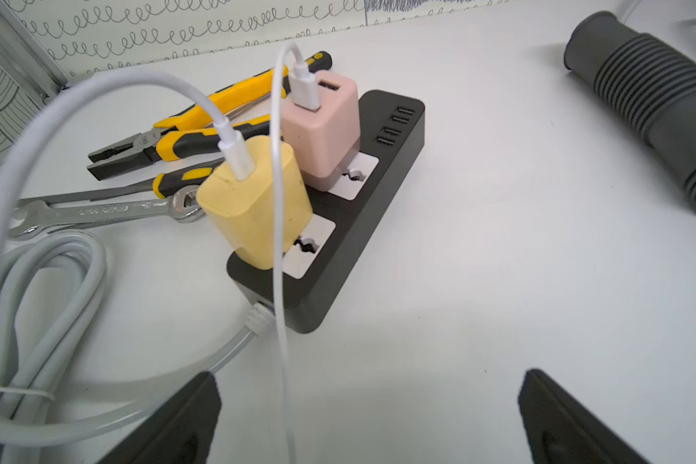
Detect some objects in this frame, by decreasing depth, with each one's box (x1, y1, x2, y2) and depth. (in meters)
yellow black pliers: [87, 51, 332, 180], 0.249 m
yellow black screwdriver: [16, 156, 224, 207], 0.226 m
black power strip: [227, 90, 424, 333], 0.213 m
silver wrench: [8, 186, 203, 241], 0.211 m
pink charger: [282, 70, 360, 191], 0.155 m
yellow charger: [196, 135, 313, 270], 0.126 m

